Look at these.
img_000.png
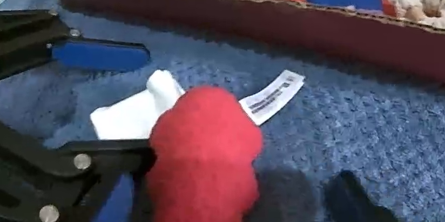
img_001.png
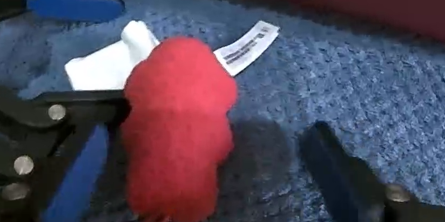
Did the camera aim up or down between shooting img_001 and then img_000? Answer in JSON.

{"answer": "up"}

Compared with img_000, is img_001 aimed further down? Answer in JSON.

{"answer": "yes"}

